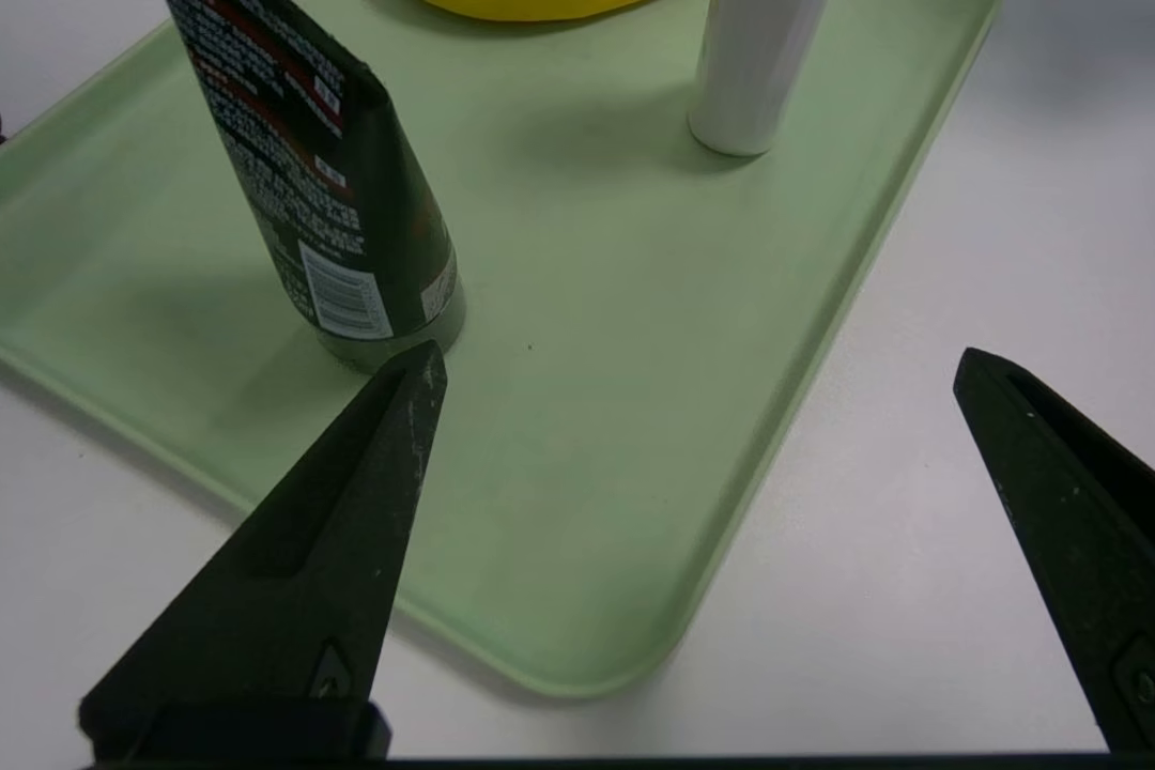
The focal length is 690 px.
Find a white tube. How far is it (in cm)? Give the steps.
Location: (757, 39)
Edge pixels: (699, 62), (795, 81)
Apparent size = √((795 − 699)² + (81 − 62)²) = 98 px
True size ≈ 3.4 cm
Depth = focal length × true size ÷ apparent size = 690 × 3.4 ÷ 98 = 23.9 cm
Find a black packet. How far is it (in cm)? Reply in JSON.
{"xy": [324, 162], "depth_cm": 13.4}
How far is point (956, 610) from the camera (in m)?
0.212
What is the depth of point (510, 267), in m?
0.242
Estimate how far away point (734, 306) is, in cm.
24.4
